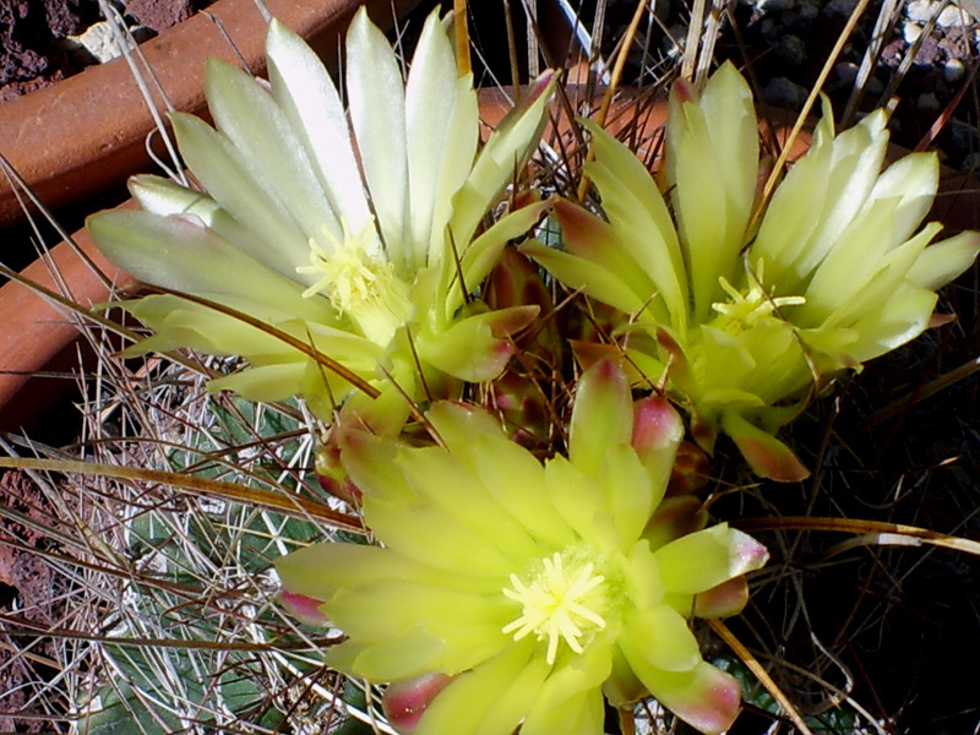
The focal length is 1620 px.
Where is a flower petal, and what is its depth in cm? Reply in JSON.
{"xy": [379, 128], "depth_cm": 17.1}
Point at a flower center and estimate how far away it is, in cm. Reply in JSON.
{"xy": [359, 281], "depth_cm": 16.2}
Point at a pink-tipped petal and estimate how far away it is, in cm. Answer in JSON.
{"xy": [599, 415], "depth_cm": 14.5}
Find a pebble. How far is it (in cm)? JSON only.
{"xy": [99, 42], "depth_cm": 29.6}
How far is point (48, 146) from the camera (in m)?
0.263
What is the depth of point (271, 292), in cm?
16.8
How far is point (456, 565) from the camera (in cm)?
14.8
